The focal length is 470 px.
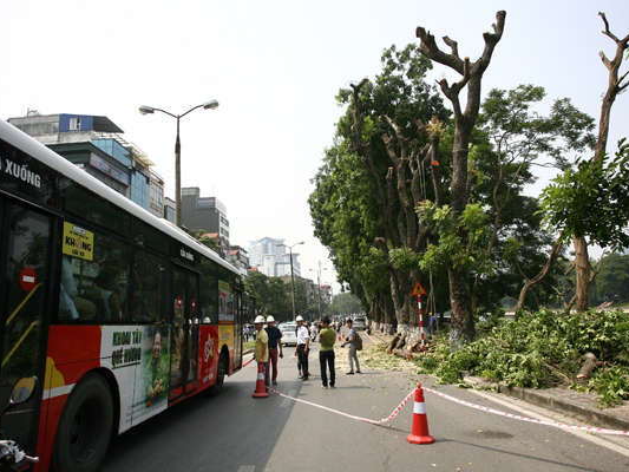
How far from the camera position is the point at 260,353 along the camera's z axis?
10481 millimetres

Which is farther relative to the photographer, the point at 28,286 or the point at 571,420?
the point at 571,420

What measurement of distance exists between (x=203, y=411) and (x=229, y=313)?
3188 millimetres

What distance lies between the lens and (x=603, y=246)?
210 inches

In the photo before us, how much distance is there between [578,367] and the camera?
891 centimetres

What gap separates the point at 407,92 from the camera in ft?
76.8

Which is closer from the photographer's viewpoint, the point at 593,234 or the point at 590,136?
the point at 593,234

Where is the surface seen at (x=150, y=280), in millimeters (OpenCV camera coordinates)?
(-2226, 601, 6460)

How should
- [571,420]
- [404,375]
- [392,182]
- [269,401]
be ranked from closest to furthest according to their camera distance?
[571,420]
[269,401]
[404,375]
[392,182]

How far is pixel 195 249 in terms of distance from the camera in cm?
881

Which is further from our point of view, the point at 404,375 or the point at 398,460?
the point at 404,375

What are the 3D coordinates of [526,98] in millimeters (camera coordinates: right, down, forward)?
(9010, -5830, 19718)

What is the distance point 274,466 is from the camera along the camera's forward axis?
4.97m

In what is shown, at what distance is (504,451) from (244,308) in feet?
31.5

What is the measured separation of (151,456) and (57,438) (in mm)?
1735

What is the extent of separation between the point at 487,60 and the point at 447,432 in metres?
10.8

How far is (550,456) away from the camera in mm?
5012

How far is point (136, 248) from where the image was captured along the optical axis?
5972 millimetres

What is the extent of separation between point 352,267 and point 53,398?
25156mm

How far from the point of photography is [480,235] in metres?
12.6

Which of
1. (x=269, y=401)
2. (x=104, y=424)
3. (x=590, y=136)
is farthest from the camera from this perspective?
(x=590, y=136)

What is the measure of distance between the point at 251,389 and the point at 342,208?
15917mm

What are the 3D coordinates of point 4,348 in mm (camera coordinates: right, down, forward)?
(-2313, 841, 3575)
